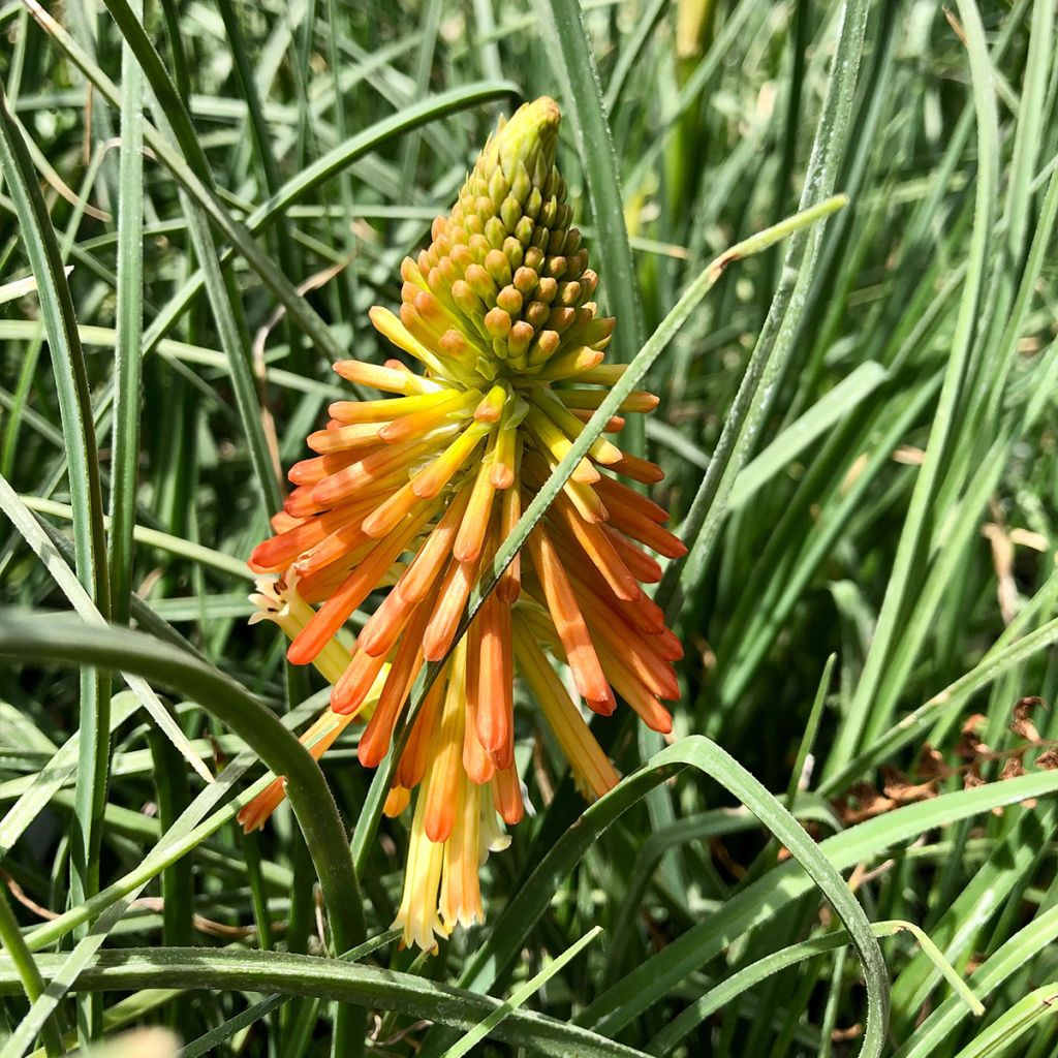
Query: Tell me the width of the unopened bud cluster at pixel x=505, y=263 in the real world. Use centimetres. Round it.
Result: Around 3 centimetres, I'd say.
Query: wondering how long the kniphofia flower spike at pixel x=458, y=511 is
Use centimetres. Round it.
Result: 13 centimetres or so.
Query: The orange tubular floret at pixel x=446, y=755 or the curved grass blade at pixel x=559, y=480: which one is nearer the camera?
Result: The curved grass blade, I think.
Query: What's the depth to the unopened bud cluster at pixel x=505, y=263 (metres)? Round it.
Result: I'd say 0.25 metres.
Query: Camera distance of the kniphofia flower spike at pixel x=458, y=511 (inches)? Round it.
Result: Depth: 10 inches.
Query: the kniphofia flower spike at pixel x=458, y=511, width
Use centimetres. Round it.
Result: That'd be about 6 centimetres.
